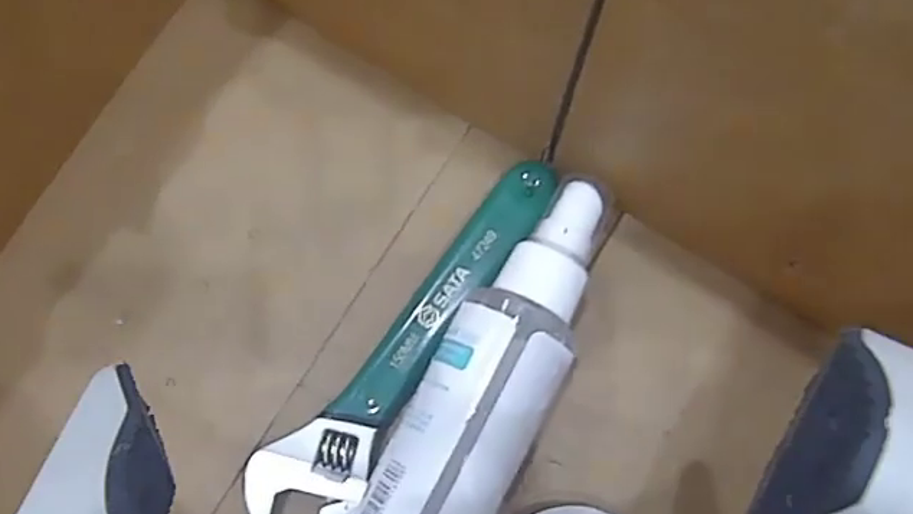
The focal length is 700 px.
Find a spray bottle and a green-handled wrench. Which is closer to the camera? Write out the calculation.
Spray bottle: pixel (455, 449), depth ~ 19.5 cm
Green-handled wrench: pixel (327, 455), depth ~ 22.7 cm
Compare the depths: 19.5 < 22.7
Closer to the camera: spray bottle
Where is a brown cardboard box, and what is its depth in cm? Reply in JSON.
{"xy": [890, 53], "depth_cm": 11.5}
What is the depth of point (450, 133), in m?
0.25
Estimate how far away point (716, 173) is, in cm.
18.2
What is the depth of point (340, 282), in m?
0.24
